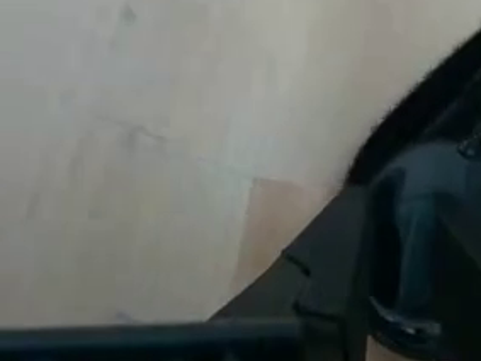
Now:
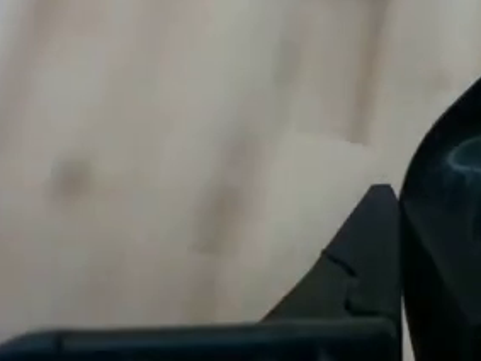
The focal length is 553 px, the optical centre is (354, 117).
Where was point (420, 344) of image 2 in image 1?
on the gripper
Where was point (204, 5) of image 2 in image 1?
out of view
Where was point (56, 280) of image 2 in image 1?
out of view
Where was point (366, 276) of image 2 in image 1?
on the gripper
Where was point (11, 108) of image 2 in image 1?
out of view
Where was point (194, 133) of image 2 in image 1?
out of view
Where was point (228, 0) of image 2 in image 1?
out of view
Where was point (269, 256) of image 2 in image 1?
out of view
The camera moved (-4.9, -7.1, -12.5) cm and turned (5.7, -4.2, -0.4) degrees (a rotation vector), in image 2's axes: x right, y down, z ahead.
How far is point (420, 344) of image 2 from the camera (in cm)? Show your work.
In image 1: it moves with the camera, so can't triangulate
Depth ≈ 8.5 cm
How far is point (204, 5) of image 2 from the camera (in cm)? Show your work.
In image 1: out of view, so can't triangulate
Depth ≈ 28.0 cm
